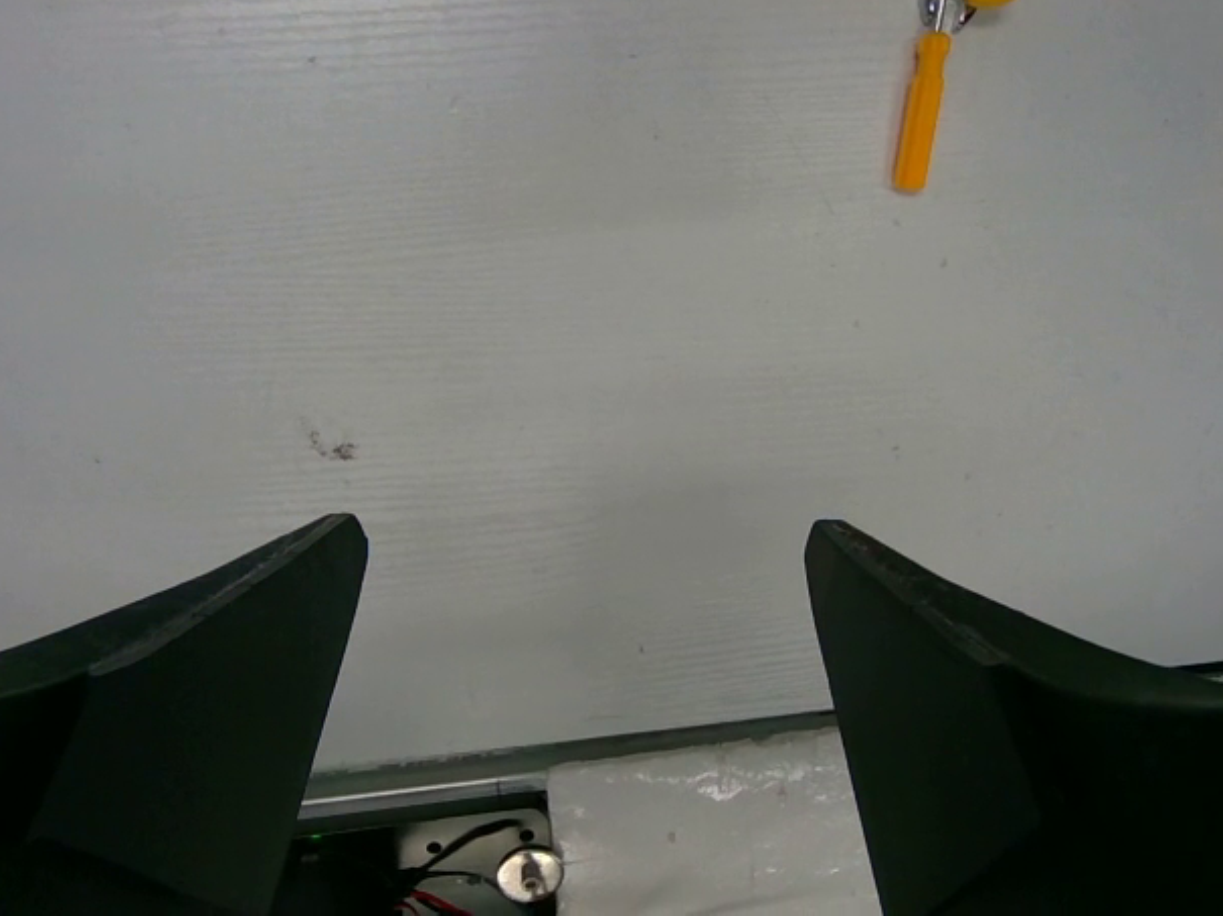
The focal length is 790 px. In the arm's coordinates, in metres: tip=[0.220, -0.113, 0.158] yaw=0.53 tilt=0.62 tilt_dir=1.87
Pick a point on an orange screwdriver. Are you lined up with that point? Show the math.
Orange screwdriver: pixel (922, 116)
Spot straight below the gripper: (533, 382)
Gap right in the image ~ 0.134 m
Gap up in the image ~ 0.092 m
Image right, in the arm's axes = (cos(yaw), sin(yaw)) = (cos(0.53), sin(0.53)) = (0.863, 0.506)
Image up, in the arm's axes = (-sin(yaw), cos(yaw)) = (-0.506, 0.863)
Move = gap right * image right + gap up * image up = 0.134 * (0.863, 0.506) + 0.092 * (-0.506, 0.863) = (0.069, 0.147) m
Target = tip + move = (0.220, -0.113) + (0.069, 0.147) = (0.289, 0.034) m
Length of the move = sqrt(0.069**2 + 0.147**2) = 0.162 m
Lined up (within 0.02 m)? 0.162 >= 0.02, so no
